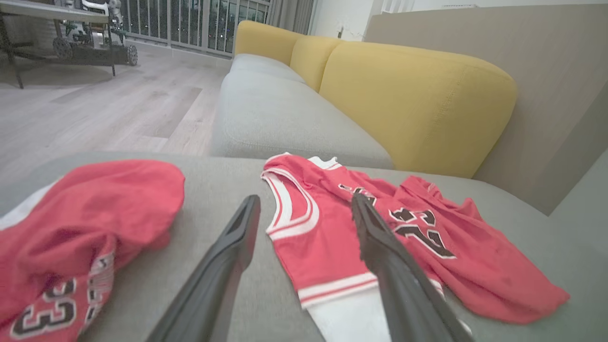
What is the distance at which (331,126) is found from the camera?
776 millimetres

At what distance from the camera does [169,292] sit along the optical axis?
0.192 meters

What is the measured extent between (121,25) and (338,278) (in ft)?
10.459

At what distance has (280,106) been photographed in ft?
2.710

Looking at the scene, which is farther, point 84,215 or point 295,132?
point 295,132

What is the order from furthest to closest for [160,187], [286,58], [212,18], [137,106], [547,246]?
[212,18]
[286,58]
[137,106]
[547,246]
[160,187]

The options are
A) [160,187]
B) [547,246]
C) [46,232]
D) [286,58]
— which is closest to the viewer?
[46,232]

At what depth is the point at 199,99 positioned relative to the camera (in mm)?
1904

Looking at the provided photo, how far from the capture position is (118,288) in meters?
0.184

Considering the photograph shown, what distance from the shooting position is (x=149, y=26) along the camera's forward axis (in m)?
3.138

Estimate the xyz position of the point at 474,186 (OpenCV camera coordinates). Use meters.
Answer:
(0.450, 0.015, 0.604)

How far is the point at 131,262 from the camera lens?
0.672ft

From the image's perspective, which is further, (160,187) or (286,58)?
(286,58)

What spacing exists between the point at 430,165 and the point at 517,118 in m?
0.315

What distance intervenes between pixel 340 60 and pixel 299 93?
42.0 cm

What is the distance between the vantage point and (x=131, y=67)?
2.279 meters

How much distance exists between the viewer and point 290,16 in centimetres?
319.9

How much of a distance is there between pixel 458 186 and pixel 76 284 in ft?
2.224

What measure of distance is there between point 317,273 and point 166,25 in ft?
13.790

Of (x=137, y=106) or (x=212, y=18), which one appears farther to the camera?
(x=212, y=18)

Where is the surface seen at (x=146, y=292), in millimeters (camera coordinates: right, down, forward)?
(-131, 92, 188)

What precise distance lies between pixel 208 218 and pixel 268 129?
0.421m

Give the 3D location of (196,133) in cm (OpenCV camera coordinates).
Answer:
(-62.1, -27.8, 133.2)
